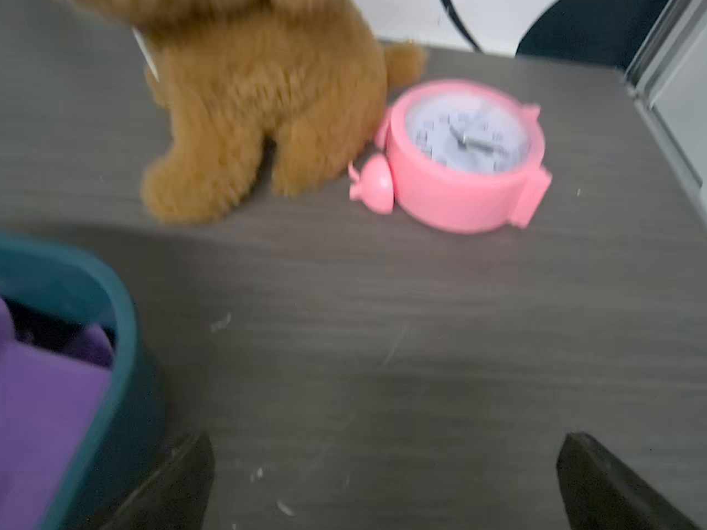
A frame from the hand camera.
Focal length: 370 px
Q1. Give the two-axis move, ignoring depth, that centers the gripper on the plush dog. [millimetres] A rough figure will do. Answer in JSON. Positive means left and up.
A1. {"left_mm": 78, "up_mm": 71}

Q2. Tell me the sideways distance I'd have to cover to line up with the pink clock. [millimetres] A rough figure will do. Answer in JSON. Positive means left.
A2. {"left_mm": -46}

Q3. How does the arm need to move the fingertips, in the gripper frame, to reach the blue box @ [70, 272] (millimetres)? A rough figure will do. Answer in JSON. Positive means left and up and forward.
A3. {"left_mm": 123, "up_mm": 15, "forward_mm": 57}

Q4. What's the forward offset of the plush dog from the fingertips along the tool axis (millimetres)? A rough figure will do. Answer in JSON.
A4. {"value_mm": 148}

